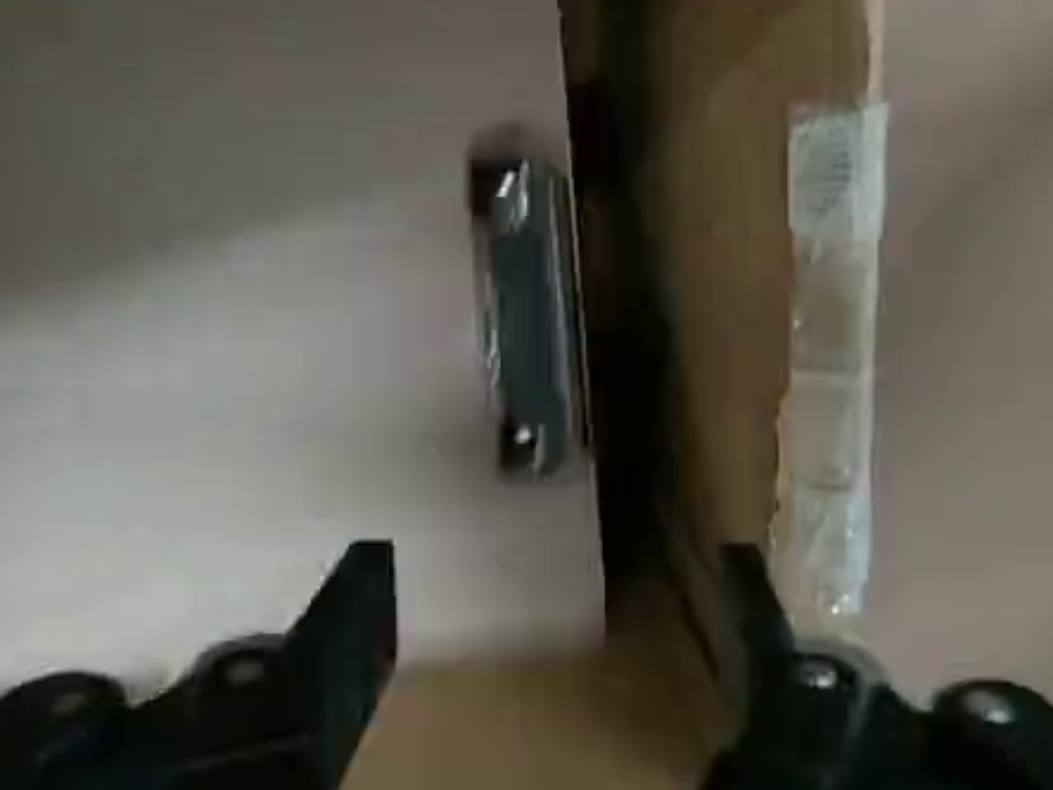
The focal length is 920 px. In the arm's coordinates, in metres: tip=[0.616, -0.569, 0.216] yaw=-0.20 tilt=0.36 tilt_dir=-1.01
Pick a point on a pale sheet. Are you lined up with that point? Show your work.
Pale sheet: at (157, 300)
Spot straight below the gripper: (482, 312)
Error right in the picture: about -0.087 m
Error up in the picture: about 0.010 m
Picture right, in the arm's axes = (cos(yaw), sin(yaw)) = (cos(-0.20), sin(-0.20)) = (0.980, -0.199)
Picture up, in the arm's axes = (-sin(yaw), cos(yaw)) = (0.199, 0.980)
Move = error right * picture right + error up * picture up = -0.087 * (0.980, -0.199) + 0.010 * (0.199, 0.980) = (-0.083, 0.027) m
New position = tip + move = (0.616, -0.569) + (-0.083, 0.027) = (0.533, -0.542) m
Length of the move = sqrt((-0.083)^2 + 0.027^2) = 0.087 m
Lined up (within 0.02 m)? 0.087 >= 0.02, so no
